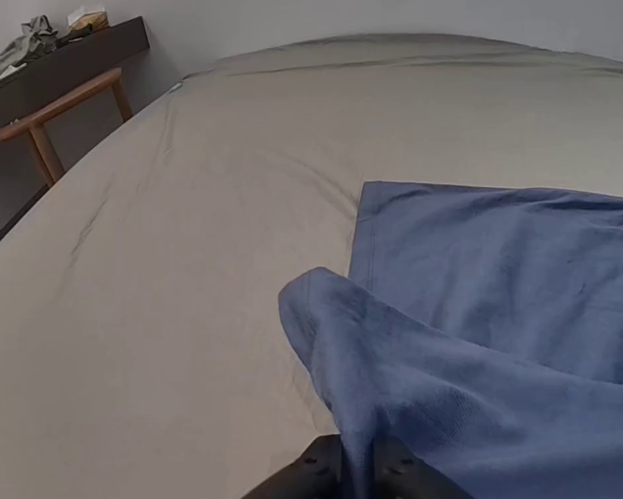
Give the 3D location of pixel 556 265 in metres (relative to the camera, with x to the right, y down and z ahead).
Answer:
(0.208, 0.011, 0.276)

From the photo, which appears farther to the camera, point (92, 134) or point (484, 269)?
point (92, 134)

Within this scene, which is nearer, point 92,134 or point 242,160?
point 242,160

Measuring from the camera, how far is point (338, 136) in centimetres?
55.5

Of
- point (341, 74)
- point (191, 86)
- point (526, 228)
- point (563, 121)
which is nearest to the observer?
point (526, 228)

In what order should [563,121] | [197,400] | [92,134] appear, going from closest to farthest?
[197,400] → [563,121] → [92,134]

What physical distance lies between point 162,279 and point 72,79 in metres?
0.978

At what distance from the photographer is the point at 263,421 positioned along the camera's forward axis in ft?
0.790

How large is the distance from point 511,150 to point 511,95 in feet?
0.863

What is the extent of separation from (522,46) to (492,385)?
1.227 m

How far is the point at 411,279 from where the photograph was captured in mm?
304

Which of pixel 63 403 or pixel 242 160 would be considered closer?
pixel 63 403

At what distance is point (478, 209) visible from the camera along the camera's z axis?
366 mm

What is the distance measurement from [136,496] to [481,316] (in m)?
0.280

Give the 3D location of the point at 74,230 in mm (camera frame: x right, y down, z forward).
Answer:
(-349, -33, 490)

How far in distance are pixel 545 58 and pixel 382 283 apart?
3.341 feet

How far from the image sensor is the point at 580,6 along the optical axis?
0.855 m

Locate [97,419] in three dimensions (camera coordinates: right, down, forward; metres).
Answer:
(-0.179, 0.133, 0.257)

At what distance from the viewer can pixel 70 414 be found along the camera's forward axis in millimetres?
264

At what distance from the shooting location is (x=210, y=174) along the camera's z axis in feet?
1.724

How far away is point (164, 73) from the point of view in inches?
52.86

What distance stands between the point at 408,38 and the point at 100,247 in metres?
1.067

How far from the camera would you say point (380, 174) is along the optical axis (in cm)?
45.3
